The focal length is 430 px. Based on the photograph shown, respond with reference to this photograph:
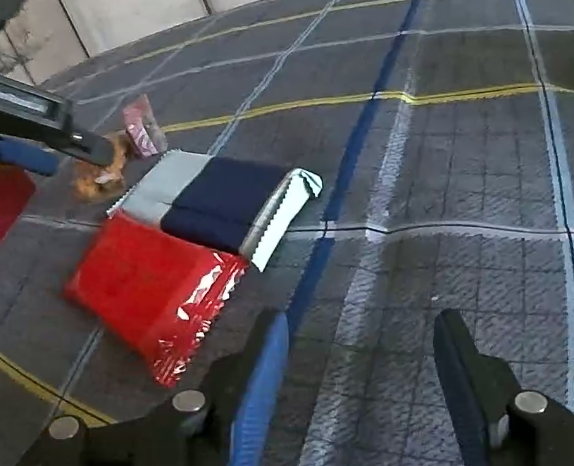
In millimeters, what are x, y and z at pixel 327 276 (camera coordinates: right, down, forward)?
(16, 17, 169)

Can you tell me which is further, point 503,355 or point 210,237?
point 210,237

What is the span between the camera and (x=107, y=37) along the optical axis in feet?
4.082

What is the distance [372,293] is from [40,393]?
171 millimetres

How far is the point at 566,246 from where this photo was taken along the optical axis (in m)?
0.135

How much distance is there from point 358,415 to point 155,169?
0.621ft

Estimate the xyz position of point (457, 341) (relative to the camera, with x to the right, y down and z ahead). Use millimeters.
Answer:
(39, 26, 93)

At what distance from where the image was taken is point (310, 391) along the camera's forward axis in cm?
13.8

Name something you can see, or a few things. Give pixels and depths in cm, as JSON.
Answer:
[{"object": "red packet", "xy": [154, 286], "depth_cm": 18.2}, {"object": "checked tablecloth", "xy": [507, 210], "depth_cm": 15.7}, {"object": "blue packet", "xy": [217, 203], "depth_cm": 20.7}]

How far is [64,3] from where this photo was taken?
1168mm

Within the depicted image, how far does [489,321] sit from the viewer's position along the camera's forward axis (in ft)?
0.424

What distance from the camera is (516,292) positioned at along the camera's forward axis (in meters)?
0.132

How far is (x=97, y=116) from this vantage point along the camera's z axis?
0.444 m

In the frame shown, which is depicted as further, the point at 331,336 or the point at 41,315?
the point at 41,315

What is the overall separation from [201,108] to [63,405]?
248 mm

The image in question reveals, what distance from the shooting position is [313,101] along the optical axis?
0.911 ft

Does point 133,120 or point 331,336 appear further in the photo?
point 133,120

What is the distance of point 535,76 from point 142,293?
244 mm
